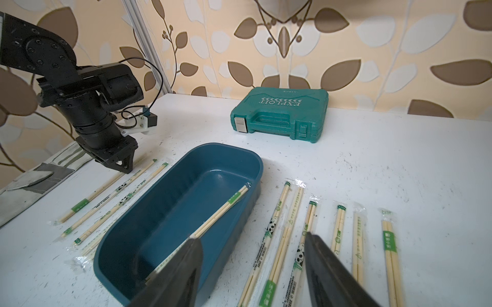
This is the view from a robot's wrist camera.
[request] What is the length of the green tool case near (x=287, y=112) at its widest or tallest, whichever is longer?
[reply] 238 mm.
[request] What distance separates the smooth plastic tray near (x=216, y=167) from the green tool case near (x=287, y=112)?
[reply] 221 mm.
